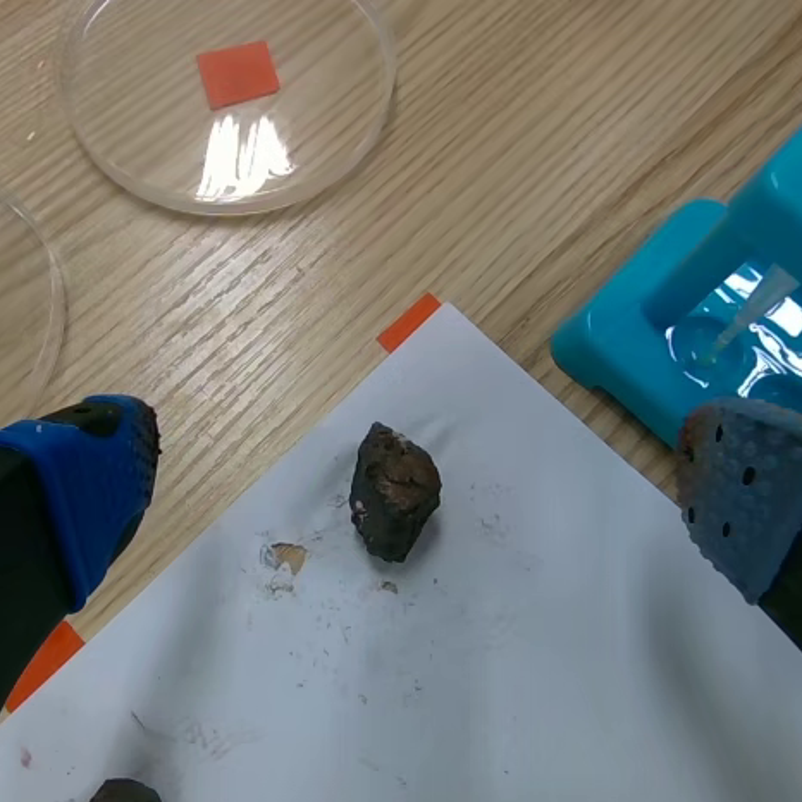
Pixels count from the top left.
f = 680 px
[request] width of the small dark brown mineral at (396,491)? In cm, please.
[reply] 1.8 centimetres
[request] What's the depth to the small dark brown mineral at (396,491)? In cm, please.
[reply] 13.7 centimetres
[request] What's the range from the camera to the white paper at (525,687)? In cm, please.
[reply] 14.5 centimetres
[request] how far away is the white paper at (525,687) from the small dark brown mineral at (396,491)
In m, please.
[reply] 0.052 metres
